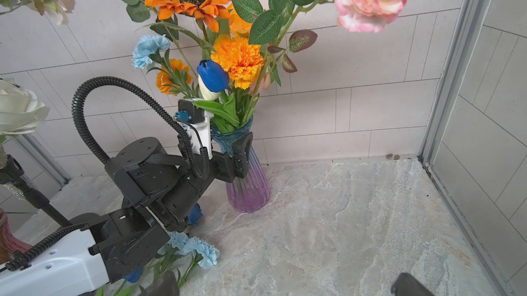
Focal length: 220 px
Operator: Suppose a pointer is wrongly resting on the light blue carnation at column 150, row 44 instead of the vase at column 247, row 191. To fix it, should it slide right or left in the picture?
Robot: Right
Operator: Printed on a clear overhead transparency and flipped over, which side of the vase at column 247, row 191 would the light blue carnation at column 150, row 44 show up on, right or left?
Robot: Right
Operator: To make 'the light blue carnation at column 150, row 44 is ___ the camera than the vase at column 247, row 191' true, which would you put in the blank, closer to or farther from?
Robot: Closer to
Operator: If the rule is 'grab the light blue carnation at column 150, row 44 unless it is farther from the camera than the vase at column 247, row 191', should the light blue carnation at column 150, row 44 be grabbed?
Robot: Yes
